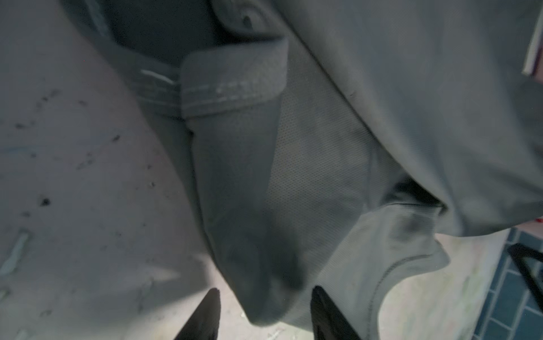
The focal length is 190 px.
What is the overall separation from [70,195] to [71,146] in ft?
0.06

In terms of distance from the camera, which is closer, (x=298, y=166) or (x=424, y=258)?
(x=298, y=166)

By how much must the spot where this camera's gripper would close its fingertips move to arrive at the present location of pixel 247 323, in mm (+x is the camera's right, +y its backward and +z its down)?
(-10, -27, 32)

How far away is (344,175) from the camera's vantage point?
12.4cm

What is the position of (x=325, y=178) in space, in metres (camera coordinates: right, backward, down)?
(0.038, -0.118, -0.004)

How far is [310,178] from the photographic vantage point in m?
0.11

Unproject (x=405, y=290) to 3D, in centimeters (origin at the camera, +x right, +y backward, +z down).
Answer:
(17.2, -22.9, 11.9)

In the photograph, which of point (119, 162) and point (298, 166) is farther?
point (298, 166)

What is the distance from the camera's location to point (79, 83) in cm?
6.6

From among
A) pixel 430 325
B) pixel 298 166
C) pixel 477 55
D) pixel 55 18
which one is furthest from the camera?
pixel 430 325

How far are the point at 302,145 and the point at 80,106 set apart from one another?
95mm

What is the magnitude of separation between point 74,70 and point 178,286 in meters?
0.09

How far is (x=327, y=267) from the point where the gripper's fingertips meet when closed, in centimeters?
6.8

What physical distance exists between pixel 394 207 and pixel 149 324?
0.18 m

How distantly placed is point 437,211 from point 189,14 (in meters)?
0.23

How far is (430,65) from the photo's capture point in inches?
5.77

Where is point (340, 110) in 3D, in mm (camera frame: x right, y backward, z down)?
(45, -113, -41)

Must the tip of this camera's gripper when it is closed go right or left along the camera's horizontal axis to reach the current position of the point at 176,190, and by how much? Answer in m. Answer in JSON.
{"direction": "left", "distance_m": 0.039}

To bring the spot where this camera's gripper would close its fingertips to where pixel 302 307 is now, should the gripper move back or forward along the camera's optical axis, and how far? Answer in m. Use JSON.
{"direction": "forward", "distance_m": 0.039}

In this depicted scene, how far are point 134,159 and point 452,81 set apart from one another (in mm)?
240

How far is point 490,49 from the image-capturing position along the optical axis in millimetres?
169

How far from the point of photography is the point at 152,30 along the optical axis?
0.07 m

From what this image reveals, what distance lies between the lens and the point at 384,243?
0.559 ft

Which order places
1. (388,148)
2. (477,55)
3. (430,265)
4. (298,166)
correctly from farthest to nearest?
(430,265)
(477,55)
(388,148)
(298,166)

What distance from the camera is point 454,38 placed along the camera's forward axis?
15.0 cm

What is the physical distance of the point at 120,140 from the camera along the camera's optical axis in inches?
2.92

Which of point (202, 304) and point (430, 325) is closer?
point (202, 304)
